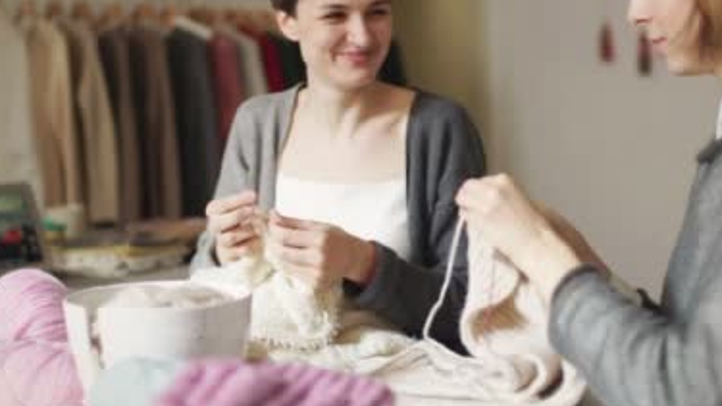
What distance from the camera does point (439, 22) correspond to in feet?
17.3

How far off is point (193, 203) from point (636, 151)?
217cm

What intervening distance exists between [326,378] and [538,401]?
0.31 m

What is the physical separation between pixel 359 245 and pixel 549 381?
1.15 feet

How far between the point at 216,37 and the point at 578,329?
315 centimetres

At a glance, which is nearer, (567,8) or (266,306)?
(266,306)

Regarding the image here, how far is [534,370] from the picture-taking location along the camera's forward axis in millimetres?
1049

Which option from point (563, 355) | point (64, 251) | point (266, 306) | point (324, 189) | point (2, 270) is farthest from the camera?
point (64, 251)

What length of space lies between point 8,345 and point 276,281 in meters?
0.31

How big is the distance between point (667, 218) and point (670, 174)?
211 millimetres

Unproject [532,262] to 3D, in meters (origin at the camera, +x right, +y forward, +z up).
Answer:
(0.17, 1.03, -0.06)

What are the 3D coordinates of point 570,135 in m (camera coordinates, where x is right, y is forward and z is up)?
(1.03, 5.04, 0.33)

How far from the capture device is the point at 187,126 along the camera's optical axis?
384 cm

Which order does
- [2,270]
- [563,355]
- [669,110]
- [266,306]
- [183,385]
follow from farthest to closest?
1. [669,110]
2. [2,270]
3. [266,306]
4. [563,355]
5. [183,385]

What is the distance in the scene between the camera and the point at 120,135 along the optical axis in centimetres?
371

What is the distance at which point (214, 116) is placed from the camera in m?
3.86

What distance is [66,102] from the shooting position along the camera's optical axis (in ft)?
11.7

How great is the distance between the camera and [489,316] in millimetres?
1103

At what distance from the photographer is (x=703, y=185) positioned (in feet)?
3.59

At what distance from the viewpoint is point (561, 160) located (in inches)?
200

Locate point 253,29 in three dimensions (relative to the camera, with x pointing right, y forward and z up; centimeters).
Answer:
(-42, 411, 68)

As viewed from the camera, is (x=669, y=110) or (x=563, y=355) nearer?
(x=563, y=355)

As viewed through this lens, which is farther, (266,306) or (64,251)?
(64,251)
